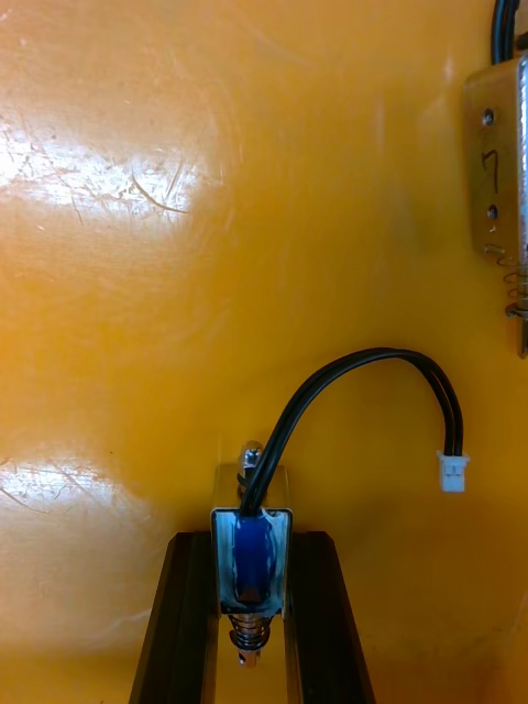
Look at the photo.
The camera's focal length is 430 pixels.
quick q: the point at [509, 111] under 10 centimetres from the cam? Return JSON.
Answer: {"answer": true}
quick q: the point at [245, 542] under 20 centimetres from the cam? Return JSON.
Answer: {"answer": true}
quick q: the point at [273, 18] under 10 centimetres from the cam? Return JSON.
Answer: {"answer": true}
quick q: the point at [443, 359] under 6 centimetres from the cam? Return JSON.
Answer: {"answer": false}
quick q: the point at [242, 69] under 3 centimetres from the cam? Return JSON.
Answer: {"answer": false}
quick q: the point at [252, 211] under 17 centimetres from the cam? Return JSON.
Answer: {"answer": true}
